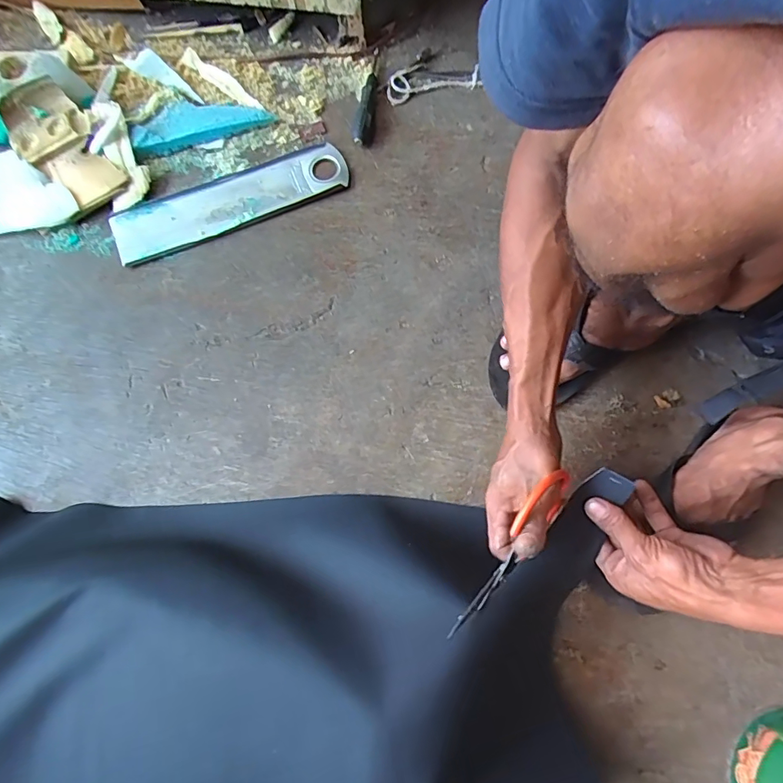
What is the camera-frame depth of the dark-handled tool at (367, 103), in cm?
62.7
